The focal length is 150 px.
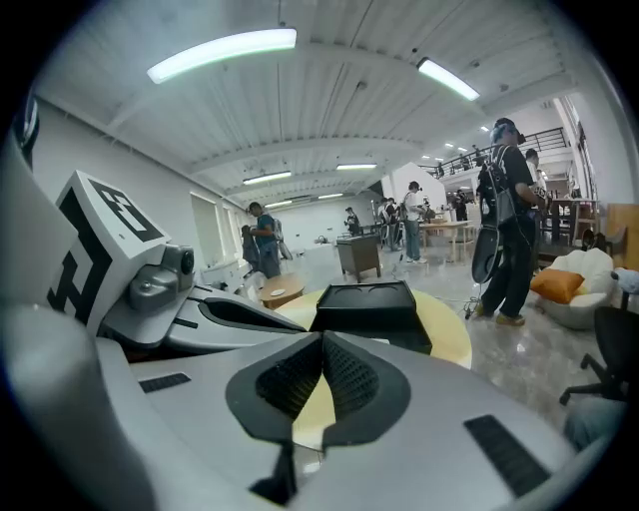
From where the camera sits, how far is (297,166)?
372.9cm

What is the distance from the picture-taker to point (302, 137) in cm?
254.8

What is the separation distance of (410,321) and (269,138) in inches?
133.05

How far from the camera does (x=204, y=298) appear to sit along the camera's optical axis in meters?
0.106

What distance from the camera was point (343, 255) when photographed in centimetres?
295.3

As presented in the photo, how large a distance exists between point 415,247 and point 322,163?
10.736 feet

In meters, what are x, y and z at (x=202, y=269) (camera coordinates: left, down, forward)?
(2.460, 0.254, 2.612)

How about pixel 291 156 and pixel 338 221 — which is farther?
pixel 338 221

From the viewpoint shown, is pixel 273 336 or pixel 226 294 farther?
pixel 226 294

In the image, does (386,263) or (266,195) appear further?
(266,195)

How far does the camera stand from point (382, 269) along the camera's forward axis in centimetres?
297.3

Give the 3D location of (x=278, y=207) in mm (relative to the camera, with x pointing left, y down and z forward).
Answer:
(1468, -1673, 4751)

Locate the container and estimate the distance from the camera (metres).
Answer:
(369, 310), 0.357 metres

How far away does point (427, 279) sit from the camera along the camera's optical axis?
214.0 centimetres

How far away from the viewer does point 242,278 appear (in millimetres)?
3523

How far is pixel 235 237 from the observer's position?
4.555 metres

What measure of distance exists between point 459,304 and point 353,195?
455.9 centimetres

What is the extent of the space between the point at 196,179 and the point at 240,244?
242.8 cm
